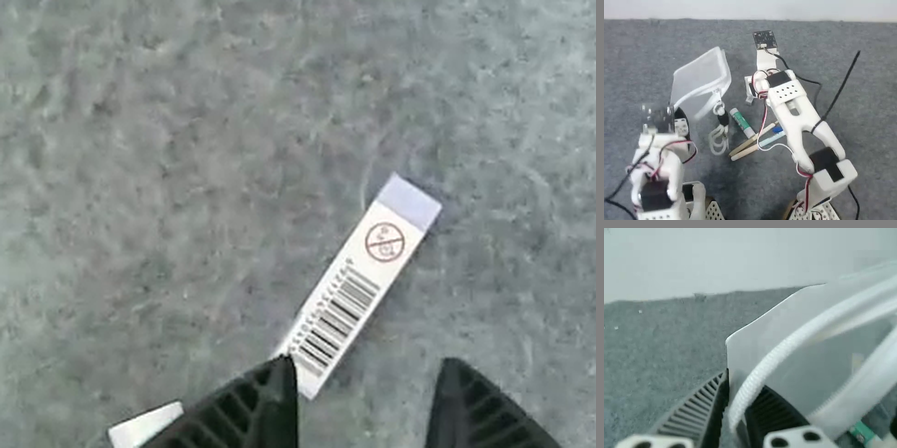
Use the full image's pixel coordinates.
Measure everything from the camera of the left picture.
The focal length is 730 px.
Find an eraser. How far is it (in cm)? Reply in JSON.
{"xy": [354, 290], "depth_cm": 20.3}
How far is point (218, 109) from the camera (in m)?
0.214
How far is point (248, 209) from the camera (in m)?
0.210
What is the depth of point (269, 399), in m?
0.121
